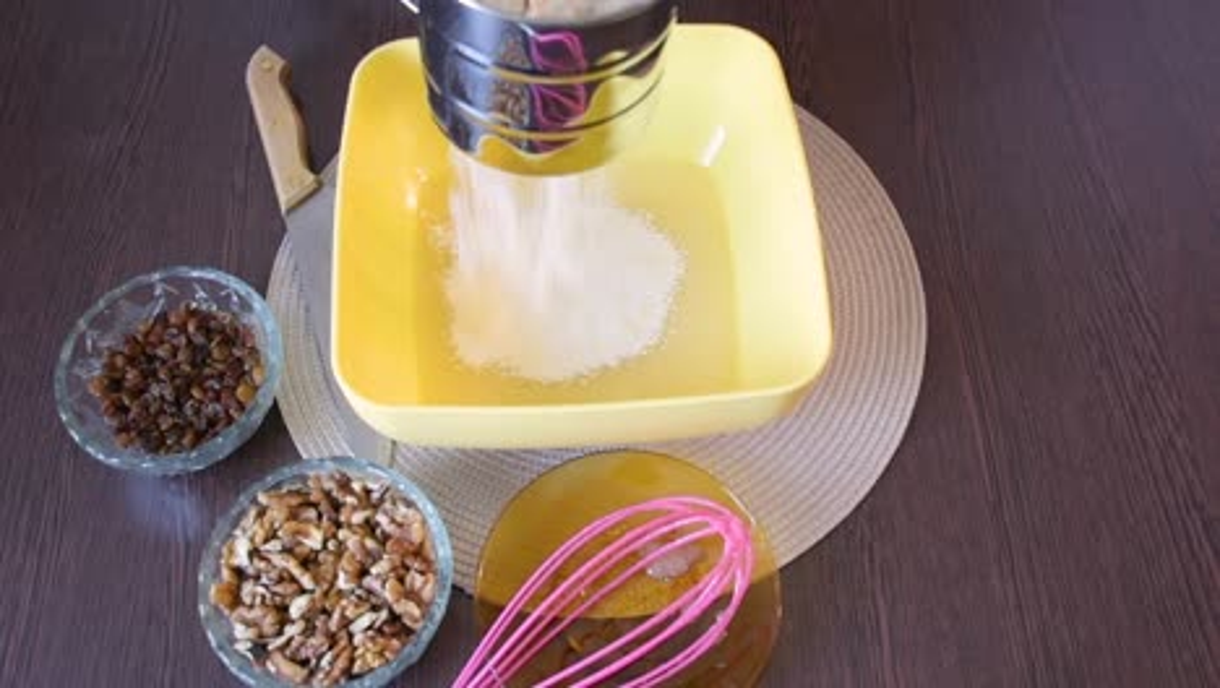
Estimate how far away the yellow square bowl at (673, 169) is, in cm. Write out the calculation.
Edges: (333, 234), (821, 234)
True span ~ 27.8 cm
Span in pixels = 821 - 333 = 488 px
Focal length ~ 1090 px
Depth = focal length * true span / span in pixels = 1090 * 27.8 / 488 = 62.1 cm
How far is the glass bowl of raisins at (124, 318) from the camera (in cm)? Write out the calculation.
Edges: (54, 369), (282, 367)
True span ~ 12.3 cm
Span in pixels = sqrt((282 - 54)**2 + (369 - 367)**2) = 228 px
Depth = focal length * true span / span in pixels = 1090 * 12.3 / 228 = 58.8 cm
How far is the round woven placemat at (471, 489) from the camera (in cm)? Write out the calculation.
Edges: (284, 349), (927, 349)
True span ~ 35.6 cm
Span in pixels = 927 - 284 = 643 px
Depth = focal length * true span / span in pixels = 1090 * 35.6 / 643 = 60.3 cm
